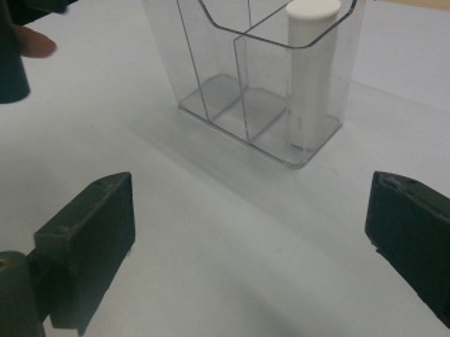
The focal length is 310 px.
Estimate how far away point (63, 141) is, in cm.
26.5
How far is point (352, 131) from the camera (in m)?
0.22
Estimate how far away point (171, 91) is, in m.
0.29
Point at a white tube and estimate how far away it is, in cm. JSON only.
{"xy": [309, 63], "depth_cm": 14.4}
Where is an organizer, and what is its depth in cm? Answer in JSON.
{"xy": [261, 80], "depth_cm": 16.9}
